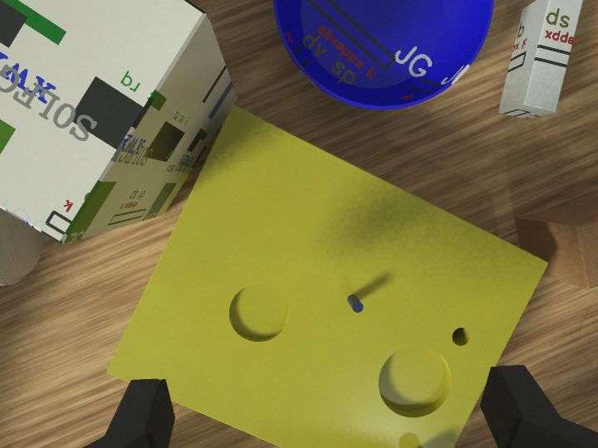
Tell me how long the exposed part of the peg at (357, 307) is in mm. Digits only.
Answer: 13
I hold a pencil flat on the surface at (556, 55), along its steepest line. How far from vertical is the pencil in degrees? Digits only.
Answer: 90
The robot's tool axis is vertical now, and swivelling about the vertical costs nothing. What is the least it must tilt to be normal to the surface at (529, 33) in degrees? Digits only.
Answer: 90
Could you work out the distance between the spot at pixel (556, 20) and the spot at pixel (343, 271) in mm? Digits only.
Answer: 157
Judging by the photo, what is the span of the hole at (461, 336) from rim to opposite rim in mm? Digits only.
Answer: 9
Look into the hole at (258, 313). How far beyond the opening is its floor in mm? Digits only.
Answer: 3
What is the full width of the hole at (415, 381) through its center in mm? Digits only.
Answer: 34
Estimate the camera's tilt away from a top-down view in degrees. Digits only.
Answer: 6
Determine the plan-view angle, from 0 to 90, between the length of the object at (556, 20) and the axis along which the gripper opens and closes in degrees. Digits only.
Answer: 76
